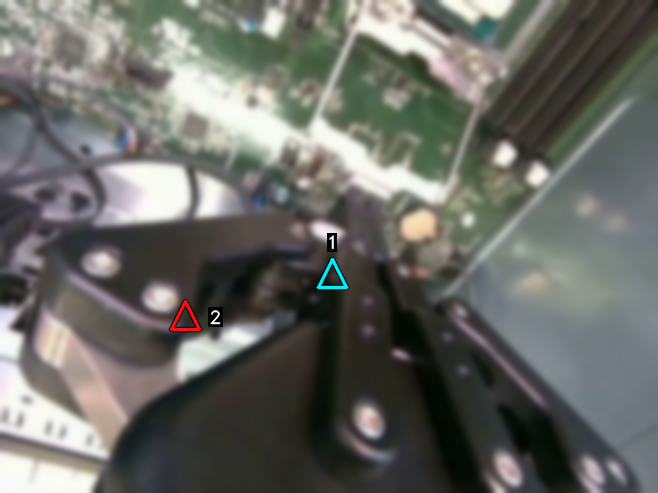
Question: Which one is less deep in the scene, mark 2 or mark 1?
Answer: mark 2

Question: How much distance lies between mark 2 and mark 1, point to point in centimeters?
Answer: 4.8

